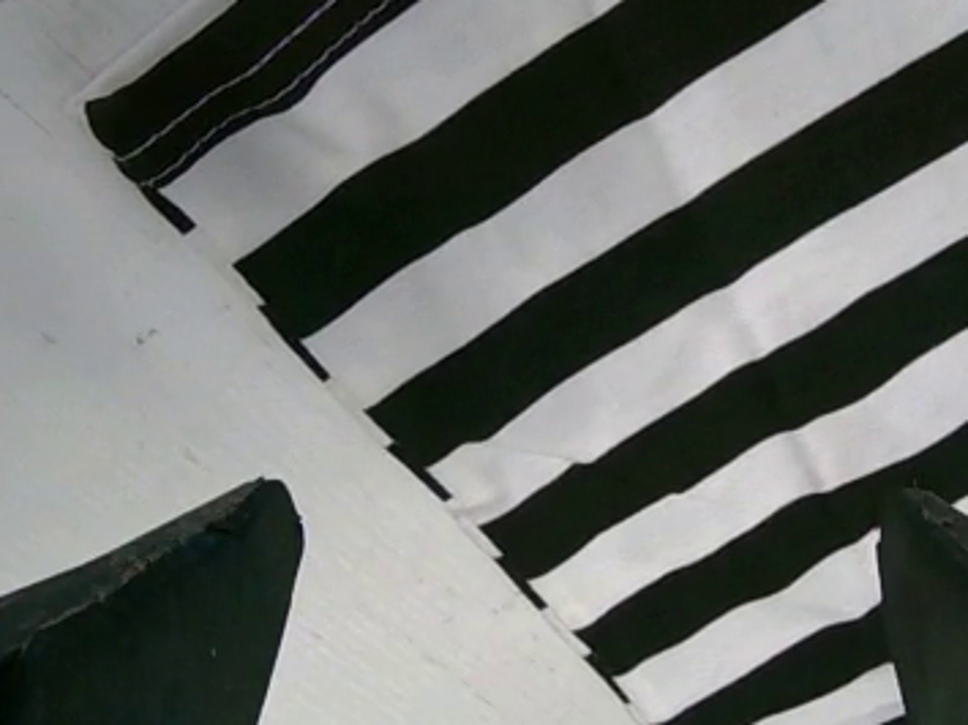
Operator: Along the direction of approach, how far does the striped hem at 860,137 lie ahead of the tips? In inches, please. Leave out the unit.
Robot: 3.2
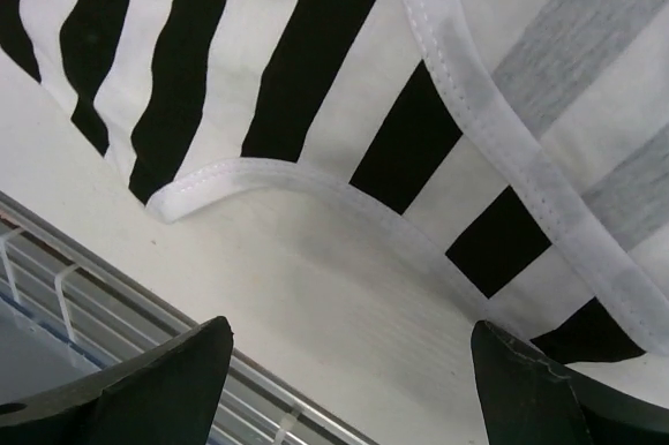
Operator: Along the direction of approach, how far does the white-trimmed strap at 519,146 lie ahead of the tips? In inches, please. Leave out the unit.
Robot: 0.9
